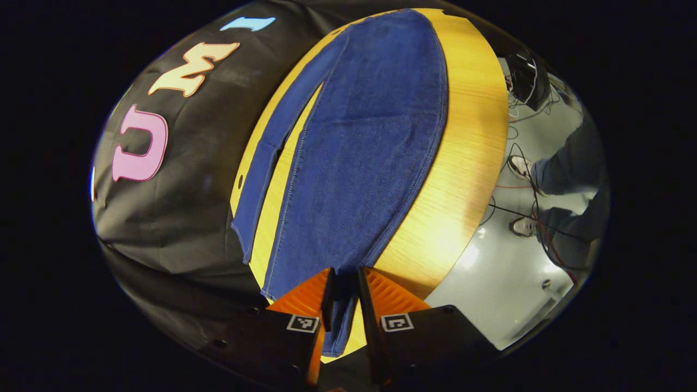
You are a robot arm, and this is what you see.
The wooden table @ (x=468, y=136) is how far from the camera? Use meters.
Depth: 0.092 meters.
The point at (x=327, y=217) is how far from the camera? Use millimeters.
It's about 169 millimeters away.
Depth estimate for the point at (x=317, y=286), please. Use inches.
The camera is 4.2 inches from the point at (x=317, y=286).
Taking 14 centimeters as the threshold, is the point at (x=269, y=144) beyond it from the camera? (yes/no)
yes
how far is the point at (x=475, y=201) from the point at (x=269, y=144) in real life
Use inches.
Roughly 15.4 inches.
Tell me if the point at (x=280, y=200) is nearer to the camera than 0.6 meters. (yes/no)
yes
